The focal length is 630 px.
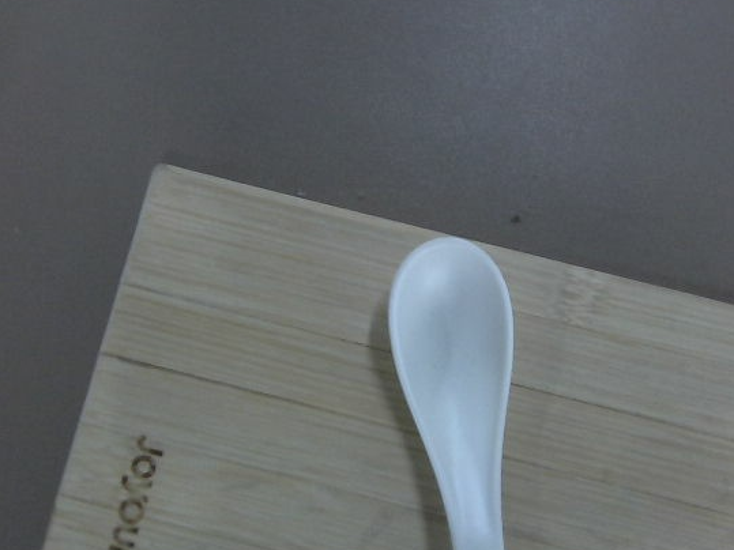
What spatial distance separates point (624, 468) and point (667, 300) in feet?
0.18

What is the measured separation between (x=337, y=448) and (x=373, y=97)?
0.12 m

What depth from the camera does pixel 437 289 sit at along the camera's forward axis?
0.18 m

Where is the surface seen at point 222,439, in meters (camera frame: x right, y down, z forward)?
(-0.045, 0.051, 0.195)

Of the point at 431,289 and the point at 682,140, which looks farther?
the point at 682,140

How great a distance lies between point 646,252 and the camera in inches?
8.58

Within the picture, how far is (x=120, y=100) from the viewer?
0.22m

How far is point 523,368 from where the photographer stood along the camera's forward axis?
7.80 inches

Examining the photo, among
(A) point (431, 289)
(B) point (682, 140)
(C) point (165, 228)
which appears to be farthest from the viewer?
(B) point (682, 140)

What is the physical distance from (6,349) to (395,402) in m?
0.13

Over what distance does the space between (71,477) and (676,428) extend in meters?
0.19

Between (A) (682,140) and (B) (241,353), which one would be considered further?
(A) (682,140)

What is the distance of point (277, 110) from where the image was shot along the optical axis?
8.75 inches

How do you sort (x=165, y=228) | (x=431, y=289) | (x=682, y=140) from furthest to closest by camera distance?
(x=682, y=140)
(x=165, y=228)
(x=431, y=289)

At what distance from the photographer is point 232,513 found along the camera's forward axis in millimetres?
193

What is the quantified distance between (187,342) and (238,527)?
0.06 meters

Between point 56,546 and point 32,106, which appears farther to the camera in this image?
point 32,106

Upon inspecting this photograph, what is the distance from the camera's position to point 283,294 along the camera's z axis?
7.87 inches

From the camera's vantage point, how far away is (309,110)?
222 millimetres

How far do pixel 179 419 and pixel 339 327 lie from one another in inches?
2.26

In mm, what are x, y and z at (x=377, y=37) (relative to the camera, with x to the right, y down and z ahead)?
(4, -85, 226)

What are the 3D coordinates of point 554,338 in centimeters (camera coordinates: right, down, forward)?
(6.0, 2.0, 19.9)

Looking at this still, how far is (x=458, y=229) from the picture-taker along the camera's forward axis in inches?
8.59
